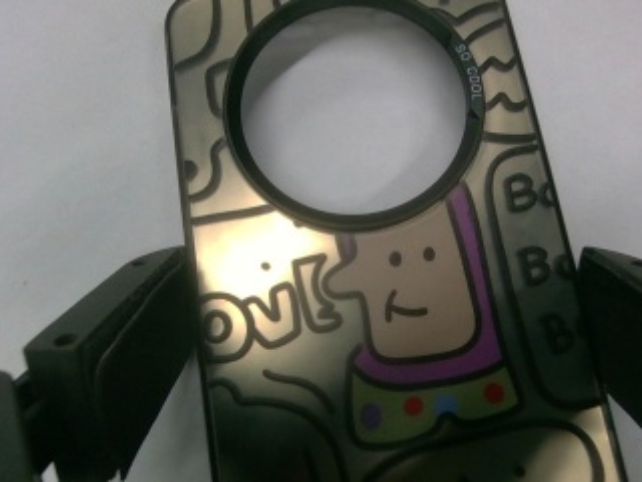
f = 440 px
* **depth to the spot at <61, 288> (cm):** 10.6
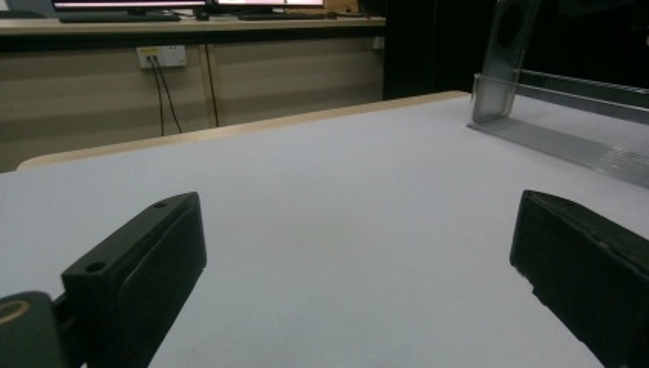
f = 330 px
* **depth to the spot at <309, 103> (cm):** 176.0
